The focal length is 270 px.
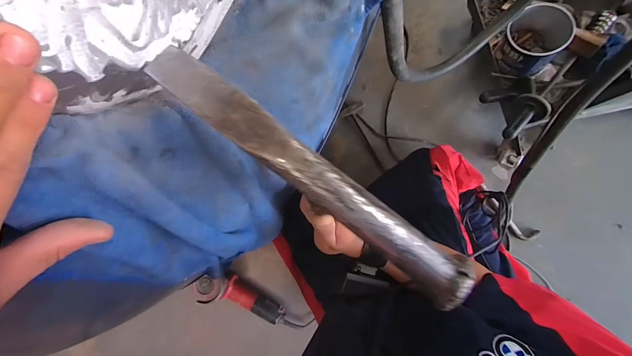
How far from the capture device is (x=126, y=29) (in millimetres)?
152

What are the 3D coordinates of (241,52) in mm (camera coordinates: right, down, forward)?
(-59, -99, 215)

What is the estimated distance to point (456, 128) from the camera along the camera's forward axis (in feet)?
2.861

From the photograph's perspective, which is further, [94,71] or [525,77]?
[525,77]

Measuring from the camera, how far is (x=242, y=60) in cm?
21.3

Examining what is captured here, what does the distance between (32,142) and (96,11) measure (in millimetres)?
72

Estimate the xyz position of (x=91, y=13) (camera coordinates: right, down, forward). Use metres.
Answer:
(-0.112, -0.082, 0.135)

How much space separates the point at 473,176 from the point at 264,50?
0.652 m

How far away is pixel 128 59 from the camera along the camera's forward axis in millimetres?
161

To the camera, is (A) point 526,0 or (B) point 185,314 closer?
(A) point 526,0

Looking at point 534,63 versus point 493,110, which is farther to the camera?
point 493,110

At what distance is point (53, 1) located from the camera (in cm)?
12.1

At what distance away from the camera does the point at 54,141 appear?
0.454 feet

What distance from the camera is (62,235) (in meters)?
0.147

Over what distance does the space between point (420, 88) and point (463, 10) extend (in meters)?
0.318

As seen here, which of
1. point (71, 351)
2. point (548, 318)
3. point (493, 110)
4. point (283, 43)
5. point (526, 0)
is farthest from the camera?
point (71, 351)

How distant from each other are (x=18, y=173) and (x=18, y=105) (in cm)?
3.0

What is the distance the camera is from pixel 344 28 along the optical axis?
25.0cm

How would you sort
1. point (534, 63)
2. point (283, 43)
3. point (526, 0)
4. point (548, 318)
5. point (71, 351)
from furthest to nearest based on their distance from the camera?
1. point (71, 351)
2. point (534, 63)
3. point (526, 0)
4. point (548, 318)
5. point (283, 43)

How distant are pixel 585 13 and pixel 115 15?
3.737ft

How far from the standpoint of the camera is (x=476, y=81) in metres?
0.803

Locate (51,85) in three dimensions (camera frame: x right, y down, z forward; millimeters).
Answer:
(-126, -44, 129)

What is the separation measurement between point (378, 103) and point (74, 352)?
1.303m
